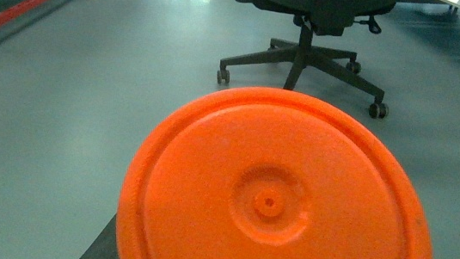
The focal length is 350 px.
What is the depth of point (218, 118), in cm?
6.5
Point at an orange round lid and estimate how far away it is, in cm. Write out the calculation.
Location: (263, 200)
Edge pixels: (119, 197), (417, 197)
Apparent span = 417 - 119 = 298 px
Physical span: about 5.5 cm
Depth = focal length * physical span / apparent span = 350 * 5.5 / 298 = 6.5 cm
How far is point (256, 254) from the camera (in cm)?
6.2
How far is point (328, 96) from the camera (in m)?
1.374
